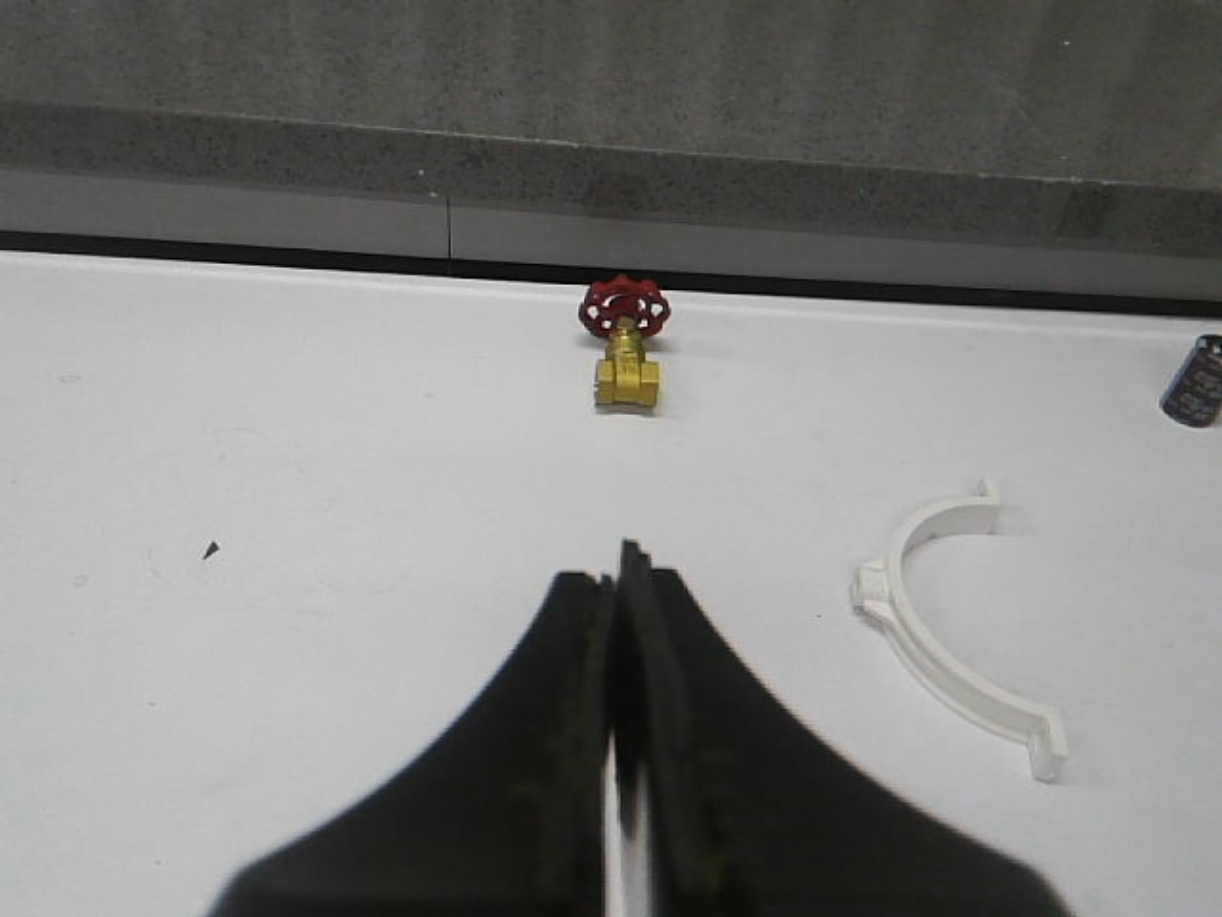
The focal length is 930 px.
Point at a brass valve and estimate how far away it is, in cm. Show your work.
Position in the image: (625, 310)
Edges: (620, 401), (625, 275)
Span in the image = √((625 - 620)² + (401 - 275)²) = 126 px
True span ≈ 7.2 cm
Depth = focal length · true span / span in the image = 930 · 7.2 / 126 = 53.1 cm
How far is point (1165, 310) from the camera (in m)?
0.63
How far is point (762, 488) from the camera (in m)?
0.47
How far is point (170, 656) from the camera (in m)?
0.37
